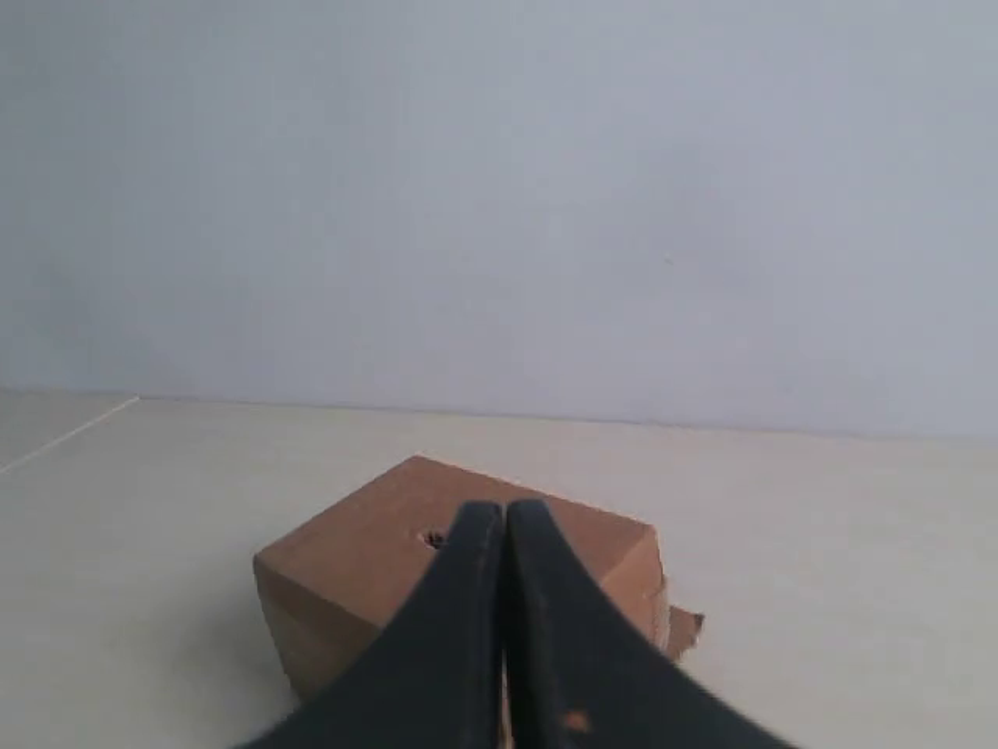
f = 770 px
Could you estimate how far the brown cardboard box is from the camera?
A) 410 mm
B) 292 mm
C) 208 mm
A

